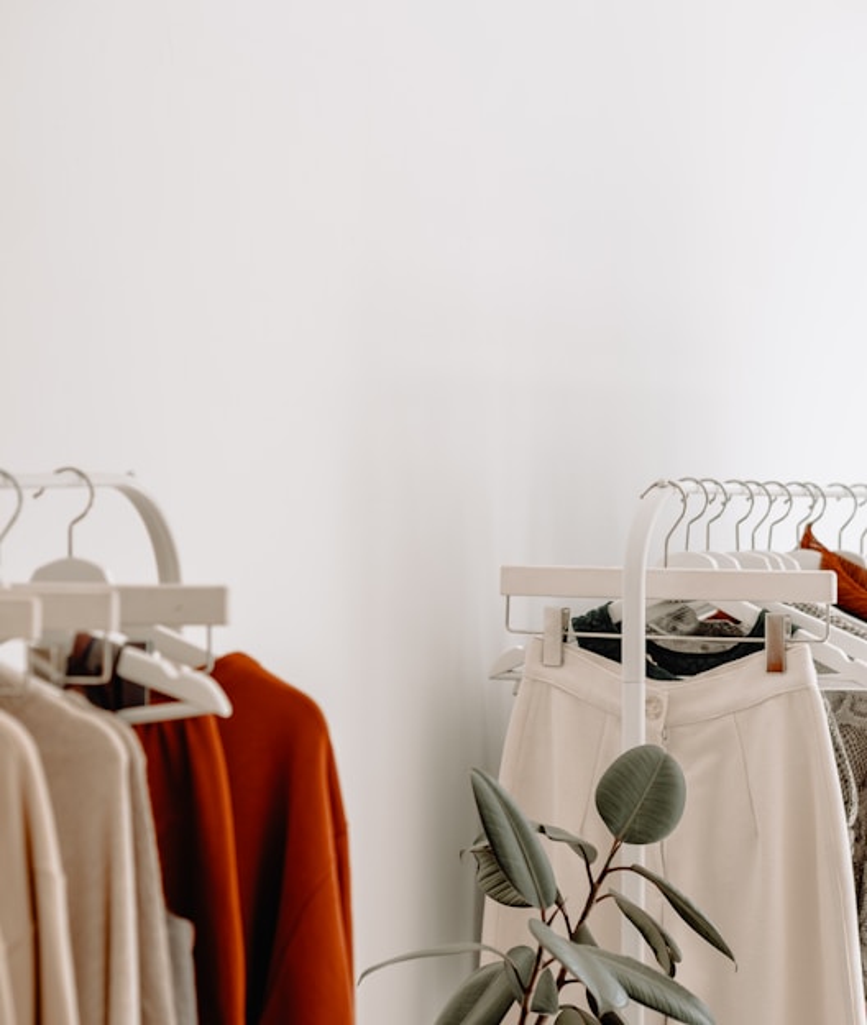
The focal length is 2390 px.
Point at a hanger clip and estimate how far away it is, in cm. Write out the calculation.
Position in the image: (554, 634)
Opposite edges: (550, 664), (557, 608)
Apparent size = sqrt((557 - 550)^2 + (664 - 608)^2) = 56 px
Real size: about 6.5 cm
Depth = focal length * real size / apparent size = 2390 * 6.5 / 56 = 277.4 cm
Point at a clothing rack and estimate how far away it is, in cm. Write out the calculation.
Position in the image: (659, 587)
Opposite edges: (634, 1020), (728, 483)
Apparent size = sqrt((728 - 634)^2 + (1020 - 483)^2) = 545 px
Real size: about 59.4 cm
Depth = focal length * real size / apparent size = 2390 * 59.4 / 545 = 260.5 cm
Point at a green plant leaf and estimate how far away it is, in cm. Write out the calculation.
Position in the image: (432, 953)
Opposite edges: (358, 976), (527, 948)
Apparent size = sqrt((527 - 358)^2 + (976 - 948)^2) = 171 px
Real size: about 16.9 cm
Depth = focal length * real size / apparent size = 2390 * 16.9 / 171 = 236.2 cm
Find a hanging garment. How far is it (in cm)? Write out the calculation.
Position in the image: (723, 828)
Opposite edges: (539, 641), (864, 1019)
Apparent size = sqrt((864 - 539)^2 + (1019 - 641)^2) = 499 px
Real size: about 55.7 cm
Depth = focal length * real size / apparent size = 2390 * 55.7 / 499 = 266.8 cm
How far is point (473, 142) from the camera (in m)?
3.10
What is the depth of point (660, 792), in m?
2.32
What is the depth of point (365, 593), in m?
2.86
